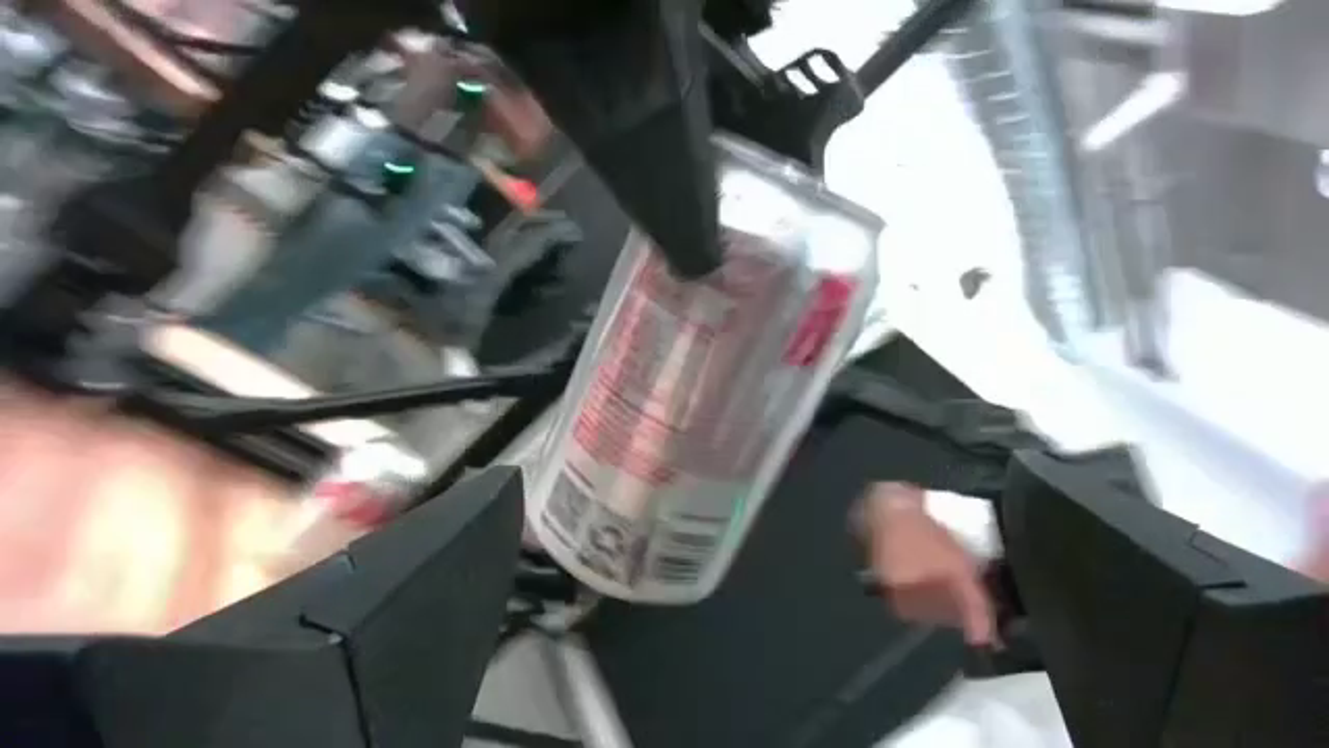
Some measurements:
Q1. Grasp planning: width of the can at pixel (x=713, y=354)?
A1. 5.9 cm

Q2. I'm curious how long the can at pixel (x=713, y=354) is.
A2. It's about 11.4 cm long.

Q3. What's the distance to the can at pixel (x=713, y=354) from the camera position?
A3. Close to 15.6 cm.

